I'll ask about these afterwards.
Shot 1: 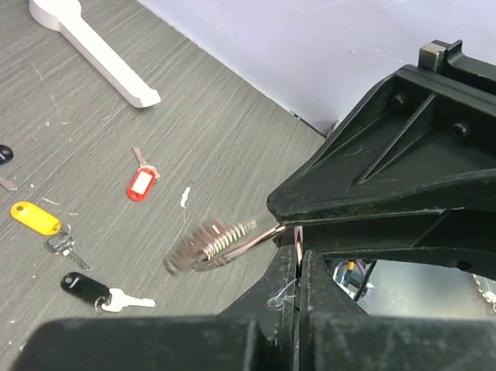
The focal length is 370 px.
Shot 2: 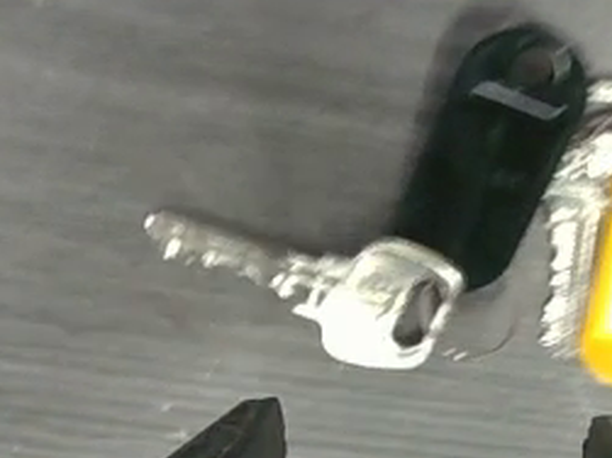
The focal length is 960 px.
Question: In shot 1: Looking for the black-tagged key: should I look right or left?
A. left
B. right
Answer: A

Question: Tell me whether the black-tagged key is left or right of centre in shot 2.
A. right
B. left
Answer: A

